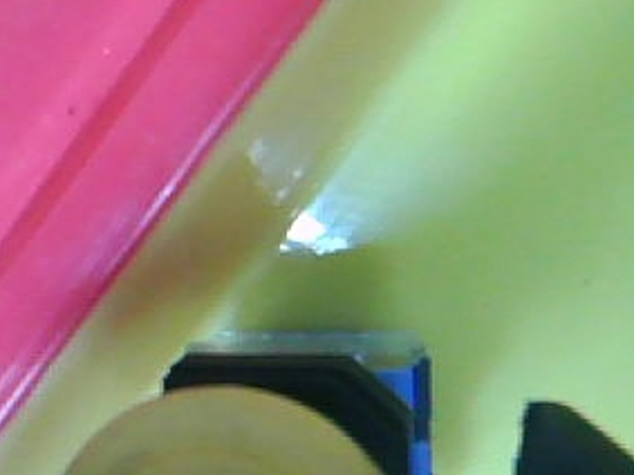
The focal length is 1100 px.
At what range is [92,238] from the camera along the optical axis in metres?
0.154

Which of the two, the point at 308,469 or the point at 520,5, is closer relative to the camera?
the point at 308,469

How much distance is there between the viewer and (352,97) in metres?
0.177

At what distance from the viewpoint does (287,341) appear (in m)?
0.173

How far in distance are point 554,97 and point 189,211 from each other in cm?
6.0

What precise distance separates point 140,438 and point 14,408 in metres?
0.053

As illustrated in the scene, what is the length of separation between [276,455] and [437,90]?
3.38 inches

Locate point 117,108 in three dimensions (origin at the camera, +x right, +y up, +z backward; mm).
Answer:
(-29, 18, -156)

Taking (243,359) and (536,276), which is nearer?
(243,359)

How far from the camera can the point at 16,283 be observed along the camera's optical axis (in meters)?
0.156

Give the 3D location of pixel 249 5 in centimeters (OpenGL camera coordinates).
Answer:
(-0.9, 3.2, -14.9)

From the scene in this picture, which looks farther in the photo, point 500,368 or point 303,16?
point 500,368

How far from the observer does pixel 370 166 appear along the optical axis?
0.181 m

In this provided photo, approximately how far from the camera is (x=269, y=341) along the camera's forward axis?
17.4cm

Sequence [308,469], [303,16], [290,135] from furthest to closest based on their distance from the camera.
[290,135], [303,16], [308,469]

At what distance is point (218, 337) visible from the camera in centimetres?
18.3

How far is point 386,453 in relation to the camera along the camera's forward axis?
15.0cm

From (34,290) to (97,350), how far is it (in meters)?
0.029

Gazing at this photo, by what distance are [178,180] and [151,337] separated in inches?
1.59

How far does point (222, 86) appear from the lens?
0.150 meters

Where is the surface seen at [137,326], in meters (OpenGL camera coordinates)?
(-0.030, -0.015, -0.182)

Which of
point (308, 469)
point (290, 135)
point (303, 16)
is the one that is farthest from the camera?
point (290, 135)

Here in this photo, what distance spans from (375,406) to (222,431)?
45 millimetres
